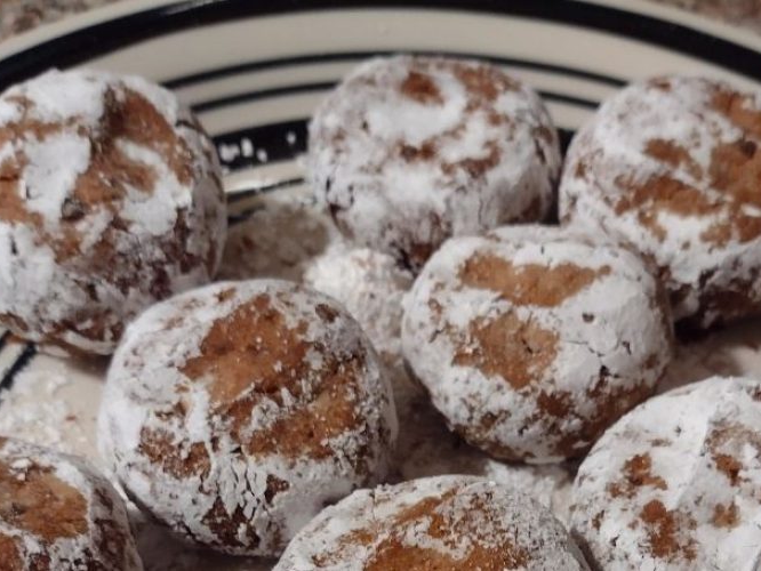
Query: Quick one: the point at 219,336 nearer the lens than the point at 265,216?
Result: yes
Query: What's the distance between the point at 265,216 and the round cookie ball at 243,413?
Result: About 2.4 inches.
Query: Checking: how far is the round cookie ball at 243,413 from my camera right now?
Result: The depth is 8.7 inches.
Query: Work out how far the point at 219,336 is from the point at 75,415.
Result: About 1.3 inches.
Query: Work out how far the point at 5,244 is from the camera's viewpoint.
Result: I'd say 9.1 inches.
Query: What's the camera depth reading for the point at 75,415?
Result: Looks like 9.7 inches.
